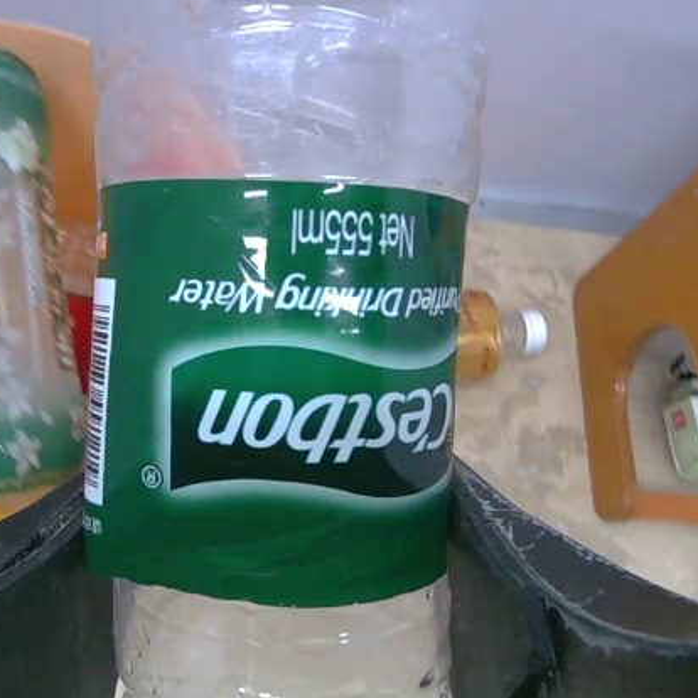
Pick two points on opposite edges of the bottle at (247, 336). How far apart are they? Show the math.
Real size ≈ 5.0 cm
Endpoints: (95, 335), (455, 338)
Apparent size = √((455 - 95)² + (338 - 335)²) = 360 px
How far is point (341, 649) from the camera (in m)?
0.095
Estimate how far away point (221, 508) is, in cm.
9.0
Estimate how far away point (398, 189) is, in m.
0.094
